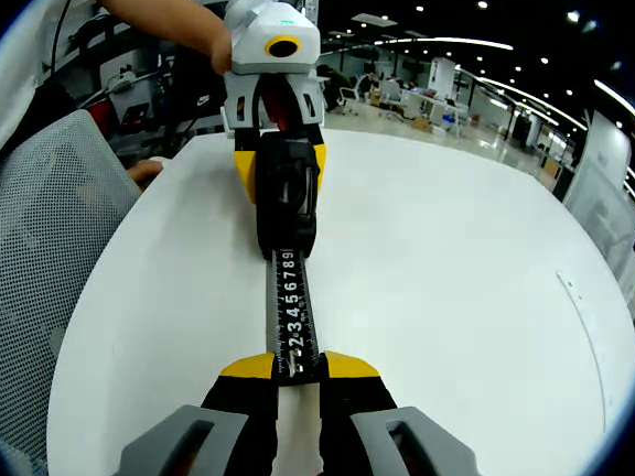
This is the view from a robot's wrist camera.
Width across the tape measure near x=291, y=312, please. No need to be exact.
In reality, the tape measure near x=291, y=312 is 0.02 m wide.

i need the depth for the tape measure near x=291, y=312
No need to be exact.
In this image, the depth of the tape measure near x=291, y=312 is roughly 0.13 m.

